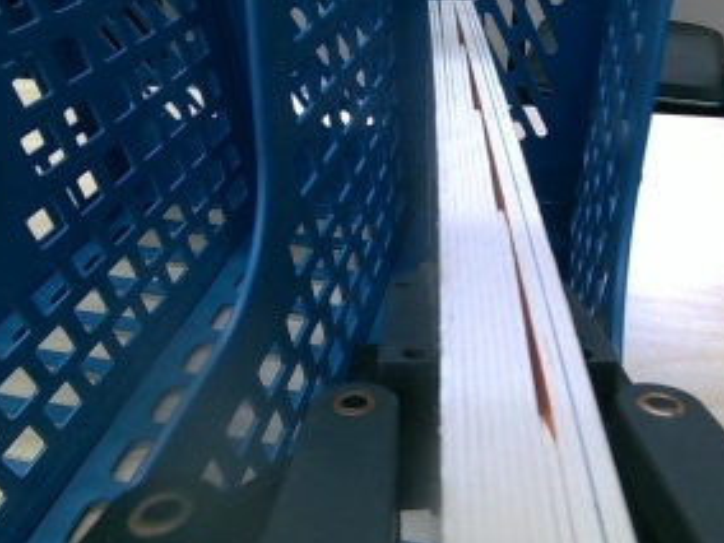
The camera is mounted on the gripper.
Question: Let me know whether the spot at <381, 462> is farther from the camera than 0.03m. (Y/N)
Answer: Y

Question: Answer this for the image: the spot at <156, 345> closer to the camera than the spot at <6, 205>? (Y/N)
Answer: N

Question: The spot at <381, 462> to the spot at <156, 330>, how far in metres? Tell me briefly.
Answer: The spot at <381, 462> and the spot at <156, 330> are 0.204m apart.

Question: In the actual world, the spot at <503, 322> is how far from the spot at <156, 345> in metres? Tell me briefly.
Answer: The straight-line distance between the spot at <503, 322> and the spot at <156, 345> is 0.204m.

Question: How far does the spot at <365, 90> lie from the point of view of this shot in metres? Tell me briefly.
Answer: The spot at <365, 90> has a depth from the camera of 0.201m.

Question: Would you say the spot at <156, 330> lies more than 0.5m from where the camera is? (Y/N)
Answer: N

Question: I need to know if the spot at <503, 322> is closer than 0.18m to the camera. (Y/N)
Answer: Y

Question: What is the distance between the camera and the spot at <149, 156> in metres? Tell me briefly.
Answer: The z-distance from the camera to the spot at <149, 156> is 0.227m.

